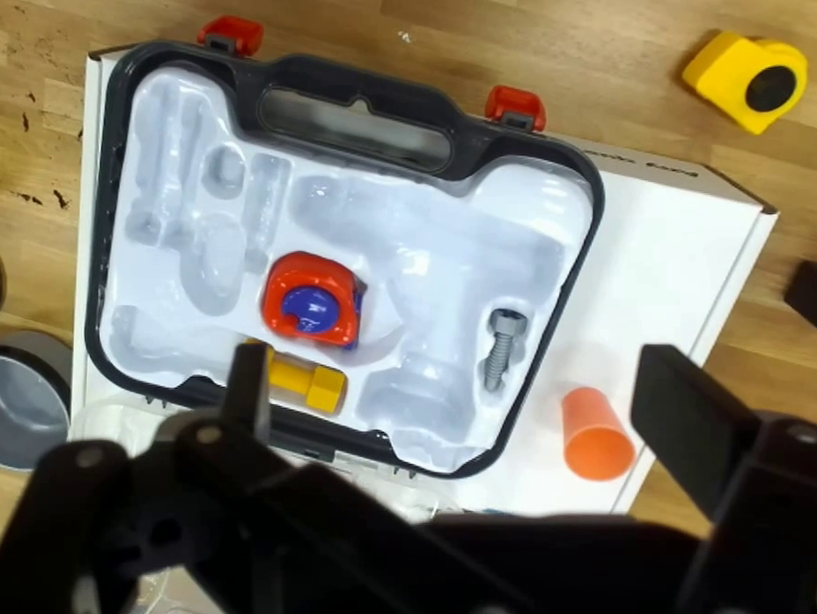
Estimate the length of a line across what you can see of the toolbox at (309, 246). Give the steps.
Actual size ≈ 28.6 cm
Edges: (95, 192), (561, 311)
Size in pixels = √((561 − 95)² + (311 − 192)²) = 481 px
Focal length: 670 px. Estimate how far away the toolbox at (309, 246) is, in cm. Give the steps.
Depth = focal length × actual size / size in pixels = 670 × 28.6 / 481 = 39.8 cm
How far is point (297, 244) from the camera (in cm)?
39.7
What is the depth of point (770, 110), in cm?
44.1
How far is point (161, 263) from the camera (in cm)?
42.3
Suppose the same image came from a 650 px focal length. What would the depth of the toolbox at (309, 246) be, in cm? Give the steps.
Depth = focal length × actual size / size in pixels = 650 × 28.6 / 481 = 38.6 cm
